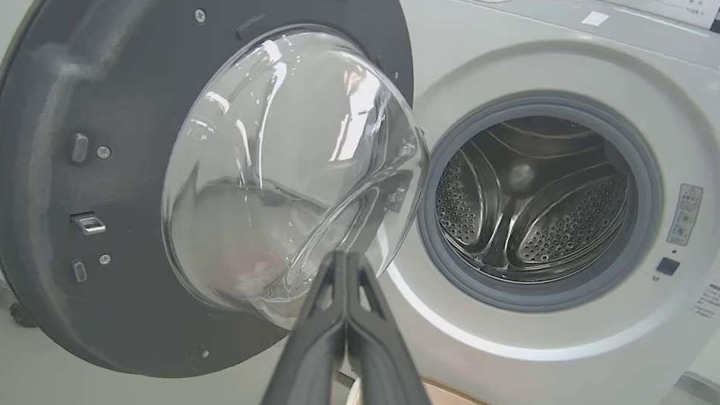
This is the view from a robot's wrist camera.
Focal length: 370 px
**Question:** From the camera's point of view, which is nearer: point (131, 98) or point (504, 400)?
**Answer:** That would be point (131, 98).

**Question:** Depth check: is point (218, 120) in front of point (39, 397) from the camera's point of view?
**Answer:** yes

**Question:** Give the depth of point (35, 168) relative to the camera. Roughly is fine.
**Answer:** I'd say 7 in.

